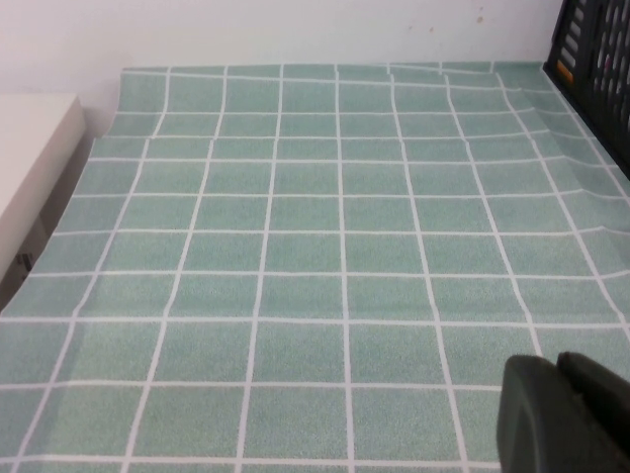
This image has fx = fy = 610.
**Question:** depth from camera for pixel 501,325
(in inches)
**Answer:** About 12.1 in from the camera.

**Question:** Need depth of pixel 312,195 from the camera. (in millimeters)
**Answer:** The camera is 395 mm from pixel 312,195.

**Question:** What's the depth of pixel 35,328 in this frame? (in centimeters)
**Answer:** Pixel 35,328 sits about 30.7 cm away.

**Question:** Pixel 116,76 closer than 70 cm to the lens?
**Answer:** Yes

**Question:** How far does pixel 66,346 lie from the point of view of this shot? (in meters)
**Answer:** The depth is 0.298 m.

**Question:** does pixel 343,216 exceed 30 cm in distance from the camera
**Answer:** Yes

